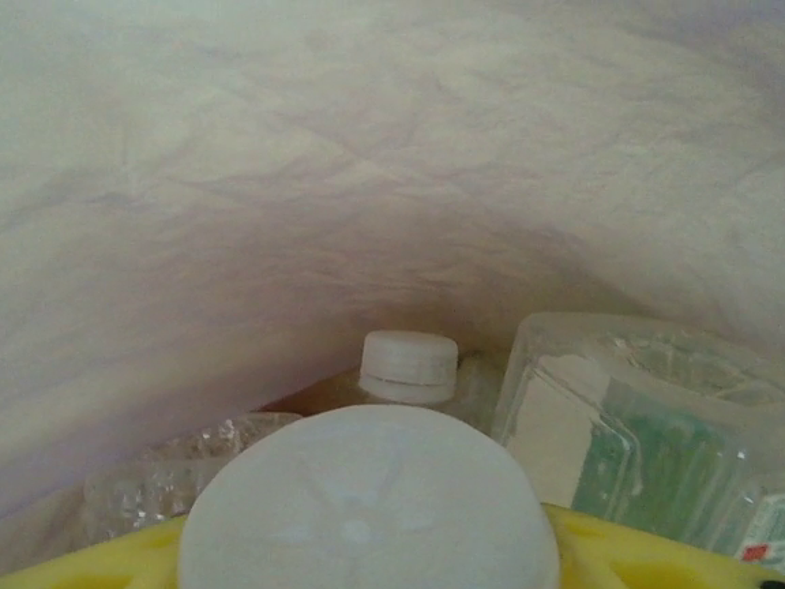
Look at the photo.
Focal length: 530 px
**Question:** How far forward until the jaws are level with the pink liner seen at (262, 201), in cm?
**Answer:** Close to 2 cm.

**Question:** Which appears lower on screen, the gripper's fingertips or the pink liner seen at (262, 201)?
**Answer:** The gripper's fingertips are lower in the photo.

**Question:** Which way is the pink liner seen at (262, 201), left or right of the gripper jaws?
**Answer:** From what I can see, left.

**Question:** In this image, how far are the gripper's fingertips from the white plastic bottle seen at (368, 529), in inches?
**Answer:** Distance is 1 in.

